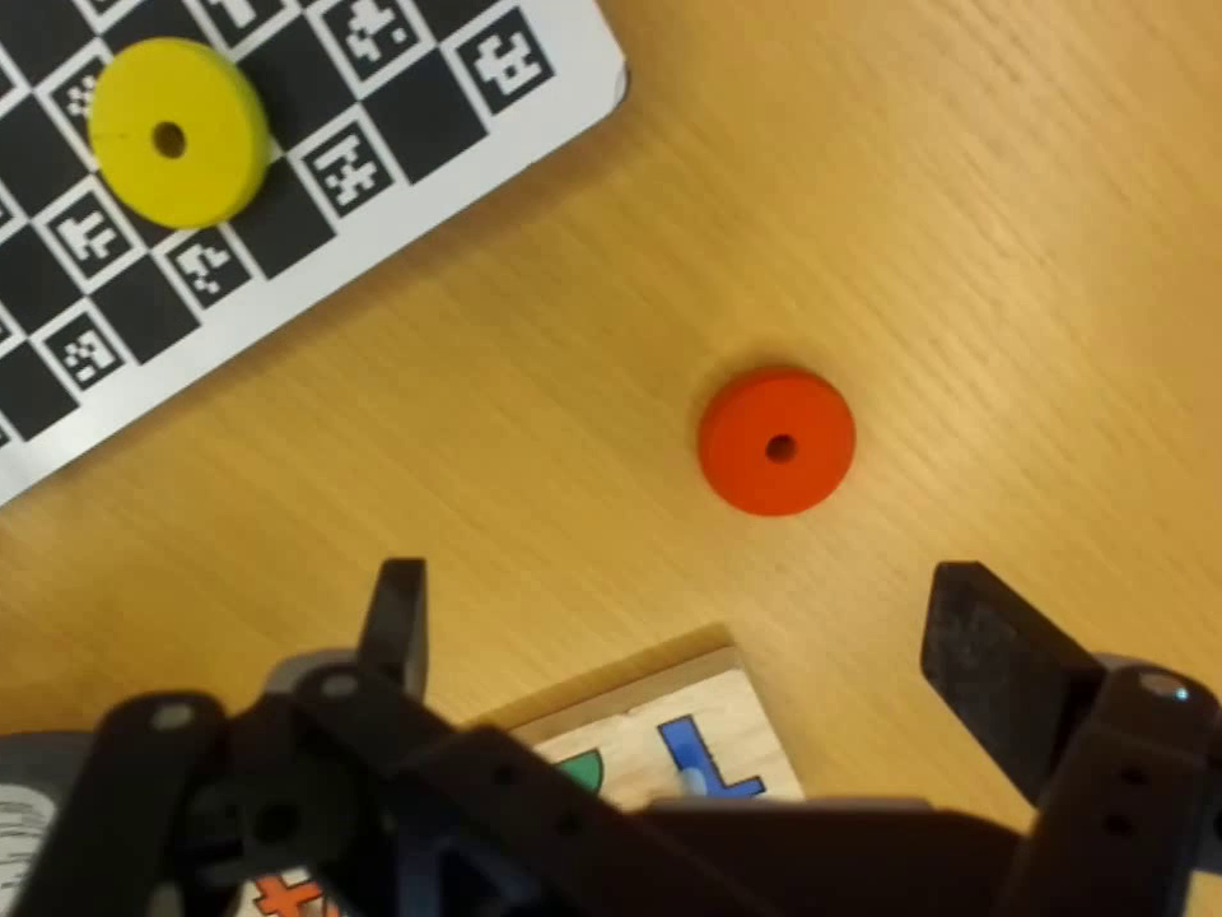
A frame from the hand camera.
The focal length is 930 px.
Input: Tell me how wide the orange disc at 780,428 is. Answer in centimetres. No need to be exact.
Output: Roughly 4 cm
Input: The orange disc at 780,428 — depth? Answer in centimetres. No need to be exact.
Output: Roughly 22 cm
Input: What distance is the yellow disc at 175,116 from the camera at? Answer in centimetres. No need to be exact.
Output: Roughly 19 cm
